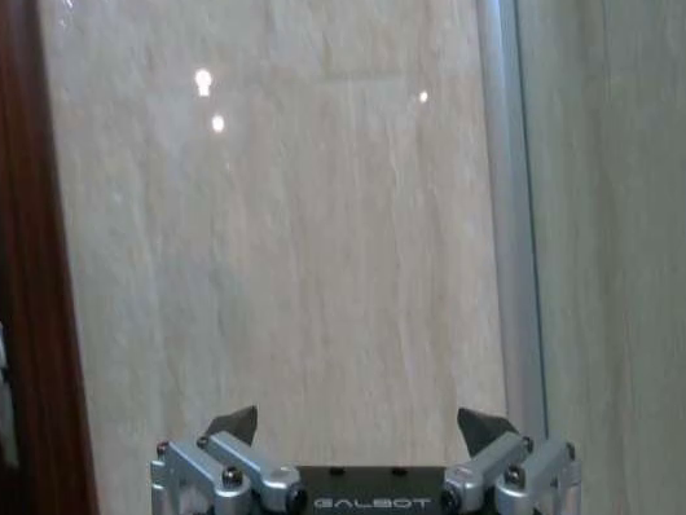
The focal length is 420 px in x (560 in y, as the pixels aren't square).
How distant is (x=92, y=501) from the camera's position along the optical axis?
16.55 inches

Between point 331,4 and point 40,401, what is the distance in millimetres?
437

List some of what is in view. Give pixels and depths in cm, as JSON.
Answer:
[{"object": "beige wall tile", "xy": [281, 221], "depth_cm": 47.0}]

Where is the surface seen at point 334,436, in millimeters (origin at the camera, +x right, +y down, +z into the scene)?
(-9, 155, 478)

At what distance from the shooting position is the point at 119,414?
44.4cm

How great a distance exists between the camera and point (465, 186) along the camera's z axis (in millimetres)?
501

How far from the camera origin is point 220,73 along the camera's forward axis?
46.1 centimetres

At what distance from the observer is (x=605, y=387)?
0.51 meters

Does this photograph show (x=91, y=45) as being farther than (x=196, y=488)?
Yes

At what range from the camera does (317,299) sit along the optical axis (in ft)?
1.56

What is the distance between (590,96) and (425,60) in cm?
21.4

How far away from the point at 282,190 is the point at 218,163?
7.3 cm

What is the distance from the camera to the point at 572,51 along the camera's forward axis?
0.52m

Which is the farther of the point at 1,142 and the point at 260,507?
the point at 1,142

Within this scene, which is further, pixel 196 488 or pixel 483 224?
pixel 483 224

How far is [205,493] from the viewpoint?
133mm

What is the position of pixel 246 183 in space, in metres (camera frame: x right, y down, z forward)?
(-0.106, -0.061, 0.465)

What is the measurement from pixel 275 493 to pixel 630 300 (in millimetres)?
544
